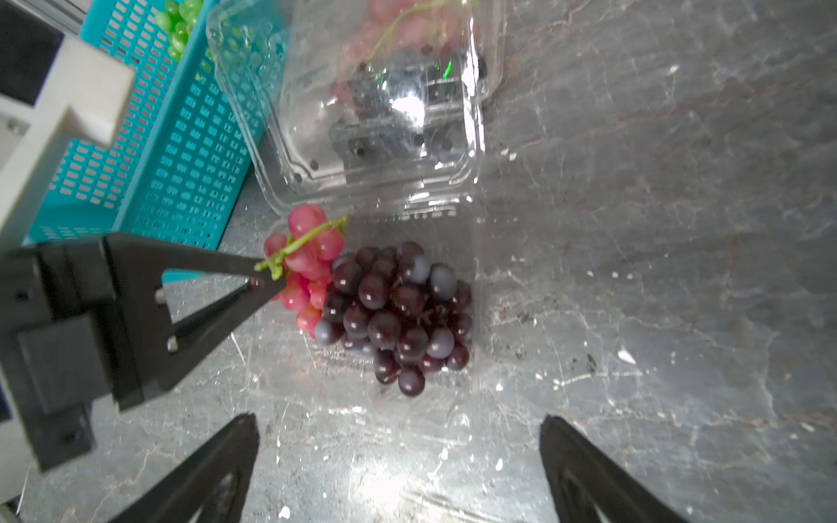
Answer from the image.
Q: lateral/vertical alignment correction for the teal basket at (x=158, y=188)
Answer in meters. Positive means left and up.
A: 0.213, 0.028
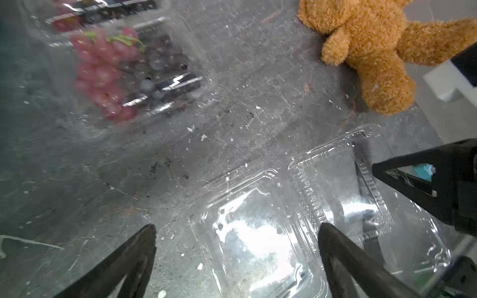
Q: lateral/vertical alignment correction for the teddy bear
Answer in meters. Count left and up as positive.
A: -0.258, 0.108
